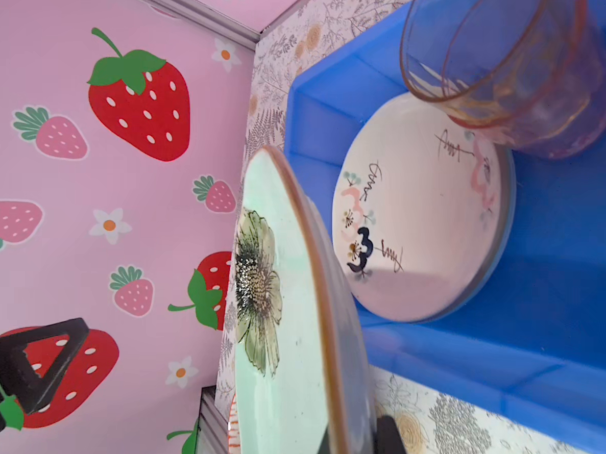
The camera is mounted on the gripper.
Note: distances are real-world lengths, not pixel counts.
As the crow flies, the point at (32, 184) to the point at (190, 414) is 50.9 centimeters.
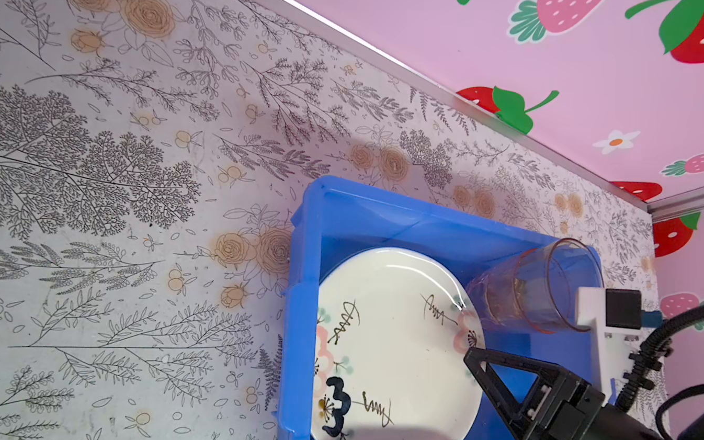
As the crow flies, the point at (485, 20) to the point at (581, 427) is 40.6 centimeters.
